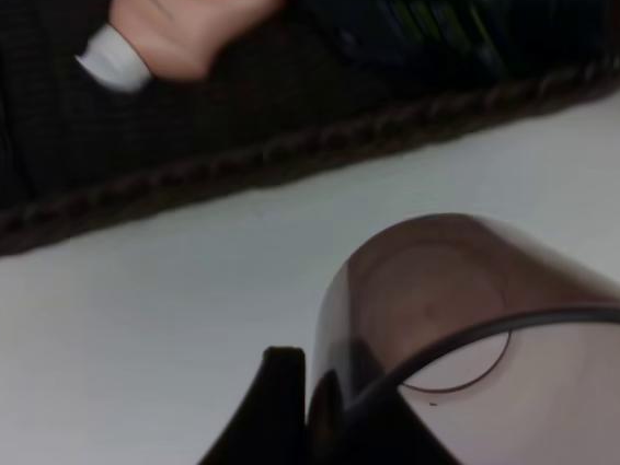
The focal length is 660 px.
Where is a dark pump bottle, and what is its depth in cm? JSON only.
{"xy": [465, 11], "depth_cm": 23.0}
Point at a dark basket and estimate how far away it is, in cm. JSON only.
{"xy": [55, 159], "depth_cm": 30.3}
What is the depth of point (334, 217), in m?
0.318
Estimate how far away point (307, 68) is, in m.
0.314
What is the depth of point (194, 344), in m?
0.306
